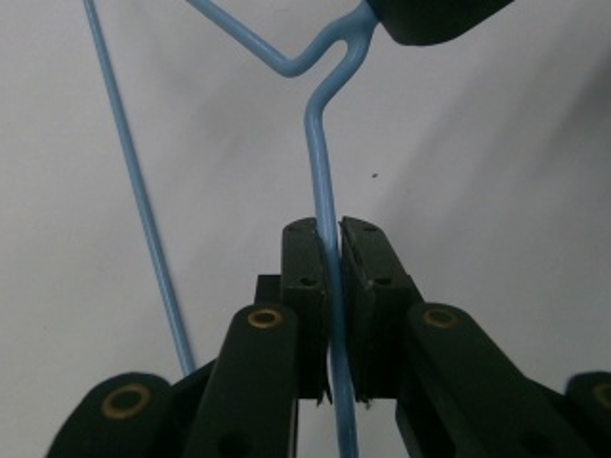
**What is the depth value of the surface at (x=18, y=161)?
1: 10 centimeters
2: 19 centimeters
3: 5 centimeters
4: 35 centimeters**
2

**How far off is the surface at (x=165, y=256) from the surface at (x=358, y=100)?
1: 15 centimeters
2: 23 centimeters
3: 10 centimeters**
3

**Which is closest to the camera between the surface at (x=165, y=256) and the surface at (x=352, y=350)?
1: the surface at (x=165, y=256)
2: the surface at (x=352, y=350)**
2

